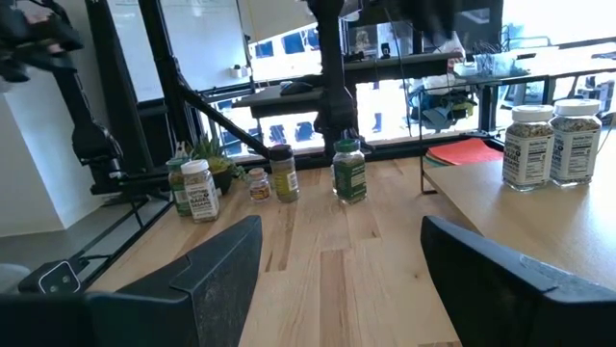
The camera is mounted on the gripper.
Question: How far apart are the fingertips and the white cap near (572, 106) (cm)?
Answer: around 42.7 centimetres

